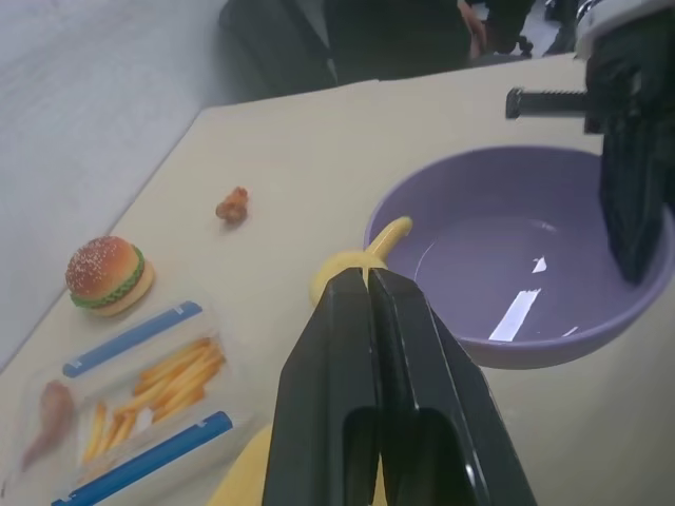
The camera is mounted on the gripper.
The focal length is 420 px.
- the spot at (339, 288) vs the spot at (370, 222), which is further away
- The spot at (370, 222).
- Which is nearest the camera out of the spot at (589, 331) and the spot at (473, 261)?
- The spot at (589, 331).
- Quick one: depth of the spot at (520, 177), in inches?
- Approx. 8.6 inches.
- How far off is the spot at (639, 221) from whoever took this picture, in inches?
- Approx. 6.7 inches.
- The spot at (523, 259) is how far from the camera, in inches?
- Approx. 8.2 inches.
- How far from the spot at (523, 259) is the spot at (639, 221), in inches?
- Approx. 2.1 inches.
